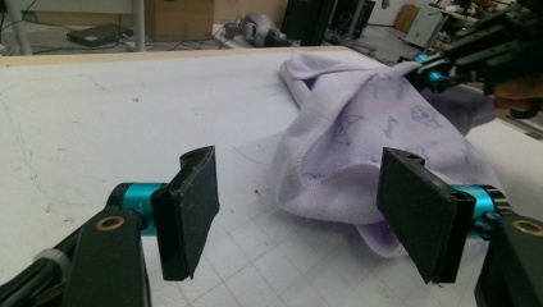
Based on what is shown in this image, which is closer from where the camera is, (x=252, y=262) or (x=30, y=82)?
(x=252, y=262)

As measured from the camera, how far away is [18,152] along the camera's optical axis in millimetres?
182

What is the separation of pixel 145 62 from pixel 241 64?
0.130m

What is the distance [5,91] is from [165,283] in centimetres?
22.6

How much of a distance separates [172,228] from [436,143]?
195mm

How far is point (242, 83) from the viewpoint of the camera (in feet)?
1.155

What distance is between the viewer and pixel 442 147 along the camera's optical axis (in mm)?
197

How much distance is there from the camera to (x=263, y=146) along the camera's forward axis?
253 mm

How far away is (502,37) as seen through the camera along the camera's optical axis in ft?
0.774

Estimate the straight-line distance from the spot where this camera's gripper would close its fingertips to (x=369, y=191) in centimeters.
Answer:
7.6

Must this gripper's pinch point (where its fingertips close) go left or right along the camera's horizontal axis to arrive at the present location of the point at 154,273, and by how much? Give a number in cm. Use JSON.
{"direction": "left", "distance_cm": 6.7}

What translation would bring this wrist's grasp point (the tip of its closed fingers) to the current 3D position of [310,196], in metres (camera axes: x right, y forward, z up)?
(0.014, 0.058, -0.019)

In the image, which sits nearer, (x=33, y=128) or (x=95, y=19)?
(x=33, y=128)

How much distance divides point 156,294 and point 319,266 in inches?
3.57

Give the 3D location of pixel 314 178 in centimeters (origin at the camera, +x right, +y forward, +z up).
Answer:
(2.7, 17.9, -1.6)

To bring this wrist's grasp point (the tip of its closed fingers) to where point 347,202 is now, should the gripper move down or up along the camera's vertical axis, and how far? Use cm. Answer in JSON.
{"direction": "down", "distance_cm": 2.3}

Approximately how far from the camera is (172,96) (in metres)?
0.286

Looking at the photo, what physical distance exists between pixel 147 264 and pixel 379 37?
4.657 metres

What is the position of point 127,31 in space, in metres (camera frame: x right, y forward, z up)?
(-1.046, 2.001, 0.887)

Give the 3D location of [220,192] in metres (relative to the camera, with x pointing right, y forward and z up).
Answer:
(-0.036, 0.196, -0.027)

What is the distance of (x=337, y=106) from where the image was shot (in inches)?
7.51

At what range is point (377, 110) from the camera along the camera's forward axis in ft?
0.690

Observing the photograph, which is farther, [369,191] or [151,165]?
[151,165]

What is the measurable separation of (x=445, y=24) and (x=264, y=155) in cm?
413.8

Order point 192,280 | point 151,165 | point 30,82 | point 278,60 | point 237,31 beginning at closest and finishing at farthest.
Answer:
1. point 192,280
2. point 151,165
3. point 30,82
4. point 278,60
5. point 237,31

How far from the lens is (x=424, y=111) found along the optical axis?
22.0 cm

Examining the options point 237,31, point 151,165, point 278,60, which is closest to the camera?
point 151,165
